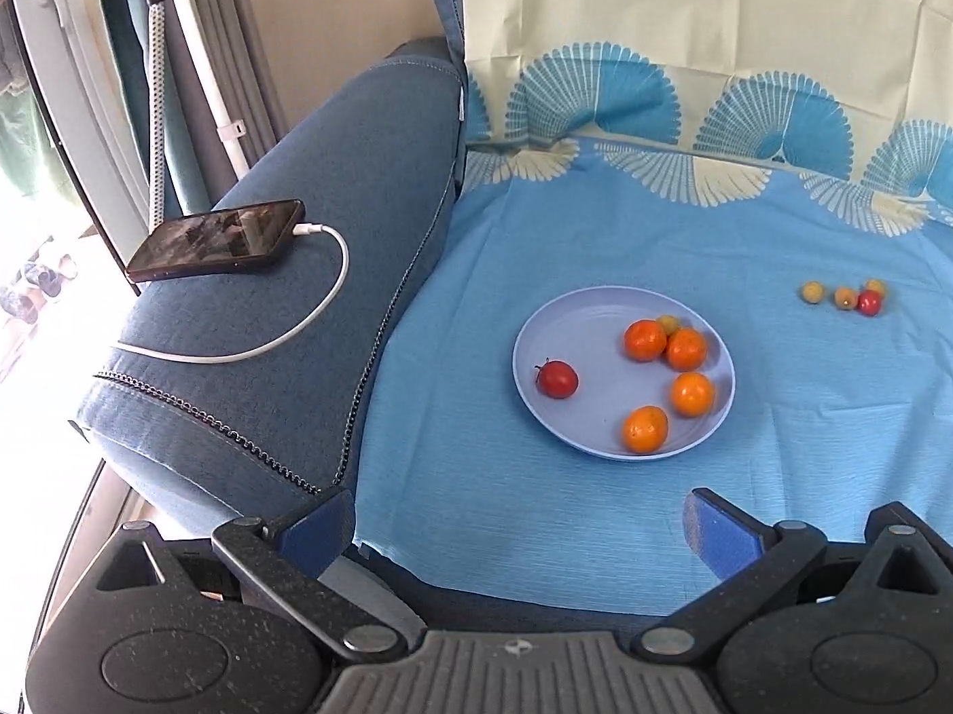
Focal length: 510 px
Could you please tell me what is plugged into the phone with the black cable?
The cable is white, not black
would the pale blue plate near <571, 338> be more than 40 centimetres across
no
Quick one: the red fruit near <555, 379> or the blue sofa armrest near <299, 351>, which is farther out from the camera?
the red fruit
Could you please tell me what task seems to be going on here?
Sorting or moving small fruits
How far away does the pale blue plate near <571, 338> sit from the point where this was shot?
46.9 centimetres
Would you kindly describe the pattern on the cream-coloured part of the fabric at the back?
Blue fan-like, scalloped motifs
